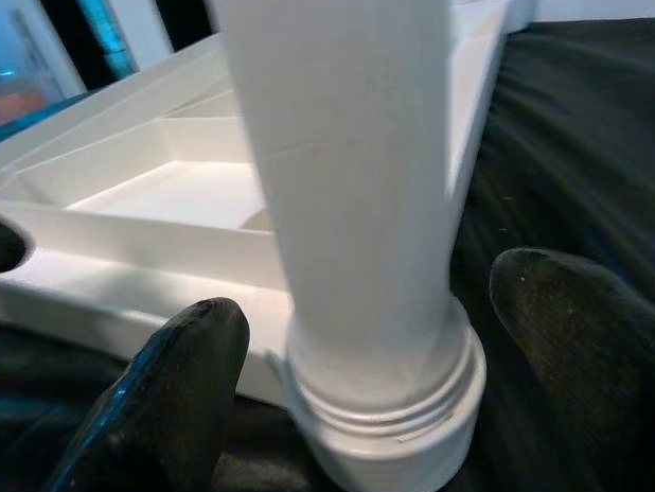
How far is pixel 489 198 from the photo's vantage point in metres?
0.25

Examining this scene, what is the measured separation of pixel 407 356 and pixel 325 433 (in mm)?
27

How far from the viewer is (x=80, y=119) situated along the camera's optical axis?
32.4 centimetres

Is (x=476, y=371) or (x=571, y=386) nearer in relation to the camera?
(x=571, y=386)

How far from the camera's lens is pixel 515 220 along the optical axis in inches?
9.11

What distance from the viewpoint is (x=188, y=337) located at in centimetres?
7.6

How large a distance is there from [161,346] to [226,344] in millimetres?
16

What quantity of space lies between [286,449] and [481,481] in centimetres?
5.6

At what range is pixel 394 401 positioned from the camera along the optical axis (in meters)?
0.10

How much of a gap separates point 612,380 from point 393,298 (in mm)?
40

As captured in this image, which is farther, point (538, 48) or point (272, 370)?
point (538, 48)

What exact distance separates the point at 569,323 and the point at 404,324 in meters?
0.03

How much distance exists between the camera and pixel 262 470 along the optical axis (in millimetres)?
125

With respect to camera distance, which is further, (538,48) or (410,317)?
(538,48)

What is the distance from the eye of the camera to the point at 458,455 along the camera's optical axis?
0.361 feet

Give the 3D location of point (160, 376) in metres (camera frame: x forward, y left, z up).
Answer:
(0.069, 0.026, -0.021)

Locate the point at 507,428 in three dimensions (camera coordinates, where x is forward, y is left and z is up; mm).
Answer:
(129, -54, -55)

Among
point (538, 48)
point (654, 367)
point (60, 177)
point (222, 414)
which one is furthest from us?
point (538, 48)

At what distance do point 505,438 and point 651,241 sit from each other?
0.14 metres

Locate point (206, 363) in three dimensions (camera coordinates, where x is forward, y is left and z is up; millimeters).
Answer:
(79, 22, -21)

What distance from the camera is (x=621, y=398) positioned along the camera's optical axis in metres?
0.06

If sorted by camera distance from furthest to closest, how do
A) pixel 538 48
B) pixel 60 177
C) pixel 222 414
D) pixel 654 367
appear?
pixel 538 48 → pixel 60 177 → pixel 222 414 → pixel 654 367

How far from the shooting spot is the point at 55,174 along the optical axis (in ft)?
0.85
